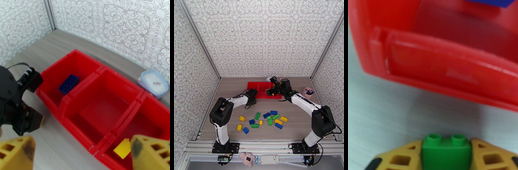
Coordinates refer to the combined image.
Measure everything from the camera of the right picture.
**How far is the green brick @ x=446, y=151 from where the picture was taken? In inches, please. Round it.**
~3 in

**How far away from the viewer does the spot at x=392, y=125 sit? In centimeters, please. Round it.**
~10 cm

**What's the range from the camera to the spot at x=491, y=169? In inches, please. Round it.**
~2 in

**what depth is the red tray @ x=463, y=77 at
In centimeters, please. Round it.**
~5 cm

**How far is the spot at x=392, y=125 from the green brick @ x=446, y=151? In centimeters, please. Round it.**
~4 cm

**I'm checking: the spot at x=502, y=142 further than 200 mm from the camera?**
no

